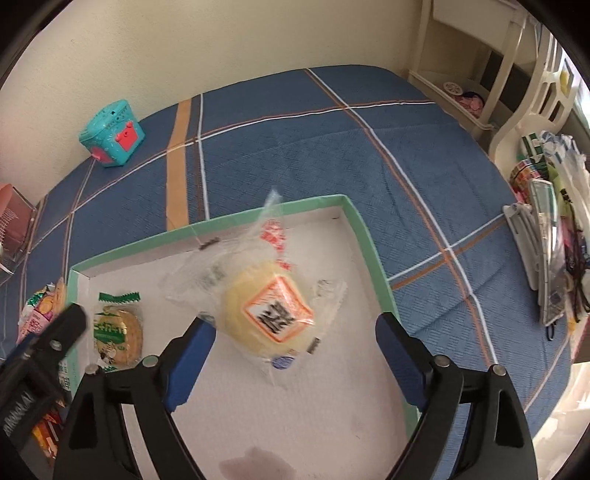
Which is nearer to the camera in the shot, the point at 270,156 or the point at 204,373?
the point at 204,373

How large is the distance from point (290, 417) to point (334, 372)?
0.046m

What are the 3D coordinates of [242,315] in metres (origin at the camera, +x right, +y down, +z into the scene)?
(-0.023, 0.028, 0.098)

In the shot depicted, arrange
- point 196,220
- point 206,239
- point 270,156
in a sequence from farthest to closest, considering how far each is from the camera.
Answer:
point 270,156, point 196,220, point 206,239

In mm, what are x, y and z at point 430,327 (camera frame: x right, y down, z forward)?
(108, 58, 149)

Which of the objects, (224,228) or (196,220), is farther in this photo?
(196,220)

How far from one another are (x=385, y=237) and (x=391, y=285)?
42 millimetres

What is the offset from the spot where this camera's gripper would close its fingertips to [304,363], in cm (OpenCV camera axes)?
(0.6, 4.0, 1.6)

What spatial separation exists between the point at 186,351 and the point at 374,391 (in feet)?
0.428

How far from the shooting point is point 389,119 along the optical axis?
24.7 cm

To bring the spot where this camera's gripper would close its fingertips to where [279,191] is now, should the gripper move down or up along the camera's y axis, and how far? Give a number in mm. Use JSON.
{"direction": "up", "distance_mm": 94}

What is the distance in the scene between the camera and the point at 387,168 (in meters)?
0.211

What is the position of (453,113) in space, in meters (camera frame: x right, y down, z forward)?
(0.304, -0.267, 0.288)

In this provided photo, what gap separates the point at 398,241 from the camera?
17.9 cm

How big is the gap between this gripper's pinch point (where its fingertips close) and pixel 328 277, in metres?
0.050

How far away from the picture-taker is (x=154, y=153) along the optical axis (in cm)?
24.6

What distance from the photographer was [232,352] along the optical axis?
151mm

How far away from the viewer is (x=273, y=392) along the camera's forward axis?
138 millimetres

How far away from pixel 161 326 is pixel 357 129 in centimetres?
29.1

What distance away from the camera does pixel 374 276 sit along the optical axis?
5.84 inches

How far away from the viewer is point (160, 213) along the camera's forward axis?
8.08 inches

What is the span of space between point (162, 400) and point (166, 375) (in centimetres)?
1.1

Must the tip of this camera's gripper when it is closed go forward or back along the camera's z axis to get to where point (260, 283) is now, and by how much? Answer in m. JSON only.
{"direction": "back", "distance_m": 0.032}

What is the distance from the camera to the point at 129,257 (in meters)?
0.171

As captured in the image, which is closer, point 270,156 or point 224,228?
point 224,228

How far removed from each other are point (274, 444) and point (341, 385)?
68 millimetres

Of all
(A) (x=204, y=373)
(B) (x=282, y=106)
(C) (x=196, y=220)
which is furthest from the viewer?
(B) (x=282, y=106)
